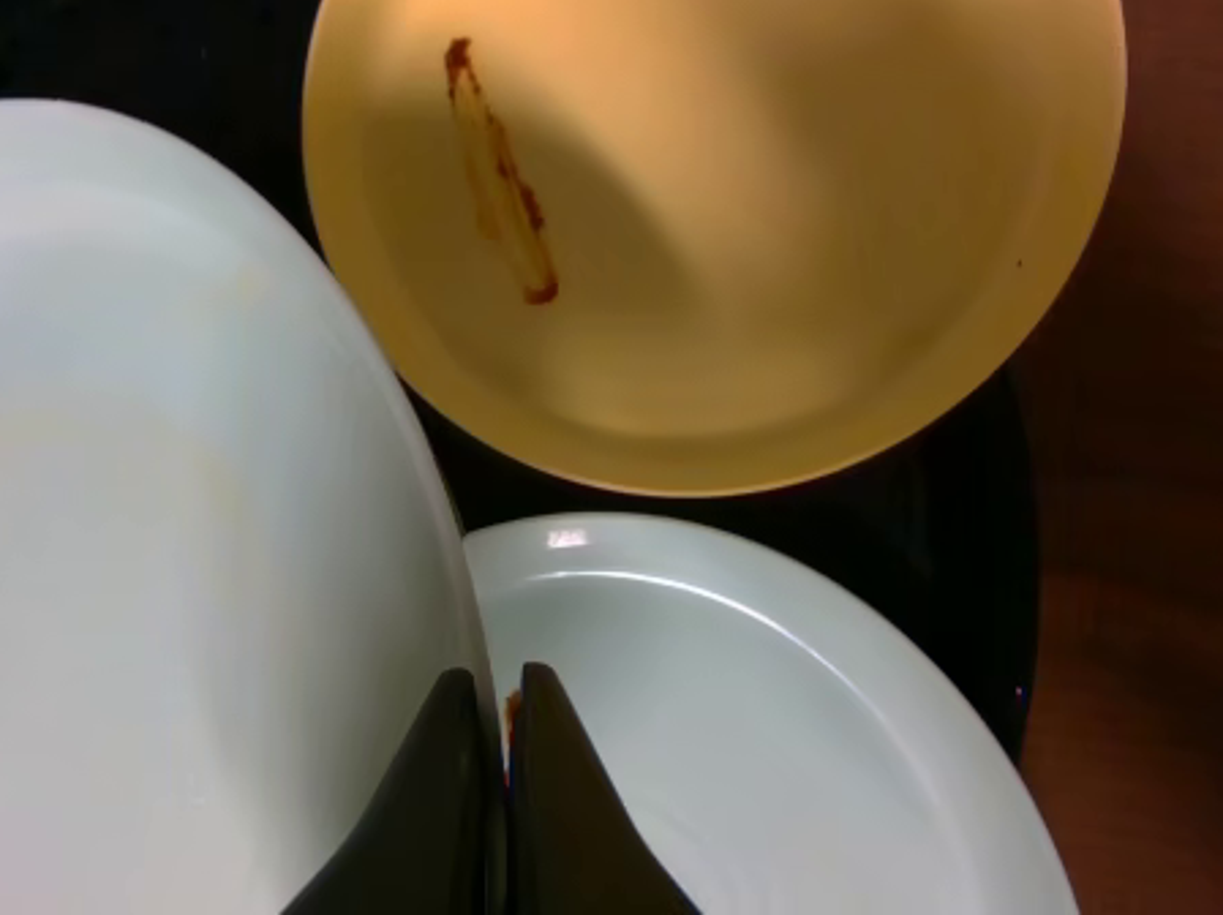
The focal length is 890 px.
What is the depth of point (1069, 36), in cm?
19.2
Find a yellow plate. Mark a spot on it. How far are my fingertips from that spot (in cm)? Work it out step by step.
Where the fingertips would meet: at (482, 745), depth ≈ 9.5 cm
Yellow plate: at (712, 181), depth ≈ 22.9 cm
Forward = object depth - fingertip depth = 22.9 - 9.5 = 13.4 cm
Right of the fingertips ≈ 5.9 cm
Down from the fingertips ≈ -9.7 cm
Straight-line distance = sqrt(forward^2 + right^2 + down^2) = sqrt(13.4^2 + 5.9^2 + (-9.7)^2) = 17.6 cm
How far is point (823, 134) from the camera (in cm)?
22.3
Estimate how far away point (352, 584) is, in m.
0.123
